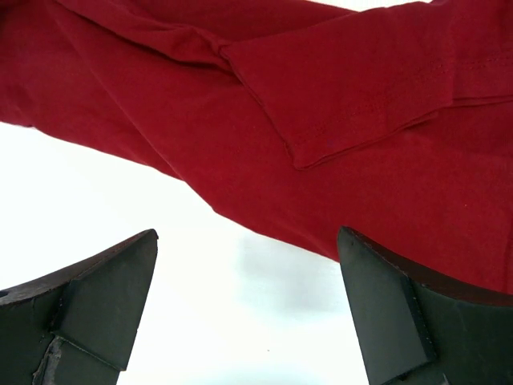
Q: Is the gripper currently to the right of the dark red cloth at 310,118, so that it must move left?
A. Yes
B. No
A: B.
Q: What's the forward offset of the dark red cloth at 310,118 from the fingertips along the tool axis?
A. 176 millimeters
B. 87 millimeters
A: B.
